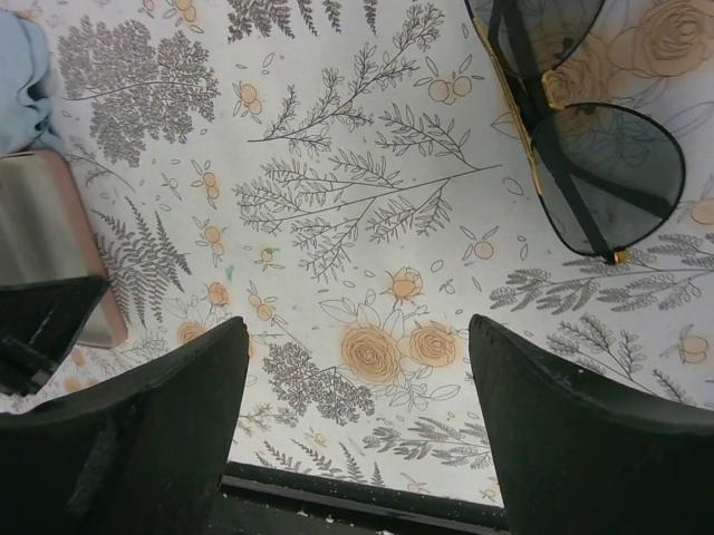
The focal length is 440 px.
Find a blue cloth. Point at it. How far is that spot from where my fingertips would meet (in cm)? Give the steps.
Where the fingertips would meet: pixel (356, 329), depth: about 14.9 cm
Blue cloth: pixel (26, 106), depth: about 30.0 cm
Forward = object depth - fingertip depth = 30.0 - 14.9 = 15.1 cm
Right of the fingertips: about -23.1 cm
Down from the fingertips: about -13.5 cm
Straight-line distance = sqrt(forward^2 + right^2 + down^2) = sqrt(15.1^2 + (-23.1)^2 + (-13.5)^2) = 30.7 cm
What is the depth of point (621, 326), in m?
0.200
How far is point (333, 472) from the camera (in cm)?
32.3
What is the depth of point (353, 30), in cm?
20.1
